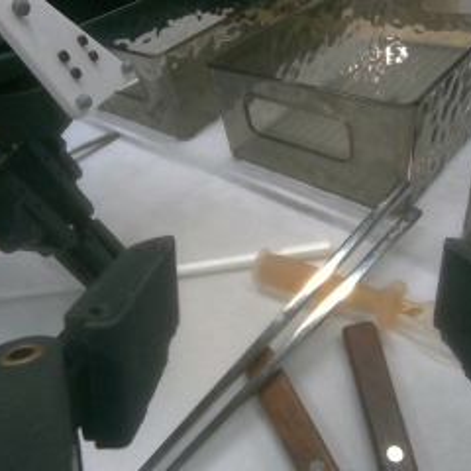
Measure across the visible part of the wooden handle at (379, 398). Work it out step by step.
Actual span ≈ 1.3 cm
Opposite edges: (364, 403), (394, 394)
Span in pixels = √((394 − 364)² + (403 − 394)²) = 31 px
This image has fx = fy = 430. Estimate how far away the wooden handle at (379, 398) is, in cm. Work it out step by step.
Distance from the camera = focal length × actual span ÷ span in pixels = 430 × 1.3 ÷ 31 = 18.0 cm
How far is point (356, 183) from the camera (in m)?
0.27
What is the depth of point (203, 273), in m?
0.26
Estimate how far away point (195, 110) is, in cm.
36.6
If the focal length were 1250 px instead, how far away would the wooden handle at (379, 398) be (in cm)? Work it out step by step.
Distance from the camera = focal length × actual span ÷ span in pixels = 1250 × 1.3 ÷ 31 = 52.4 cm
